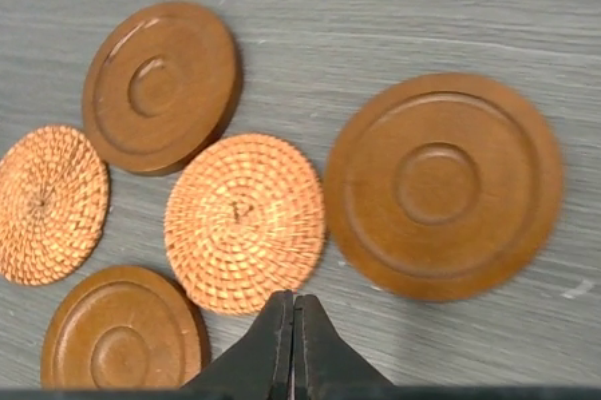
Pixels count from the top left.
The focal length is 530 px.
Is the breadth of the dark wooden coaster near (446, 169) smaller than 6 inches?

yes

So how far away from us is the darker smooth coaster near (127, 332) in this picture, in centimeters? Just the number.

29.5

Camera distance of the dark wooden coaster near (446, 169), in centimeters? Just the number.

24.8

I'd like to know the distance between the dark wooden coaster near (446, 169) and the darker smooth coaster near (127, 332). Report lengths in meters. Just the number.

0.193

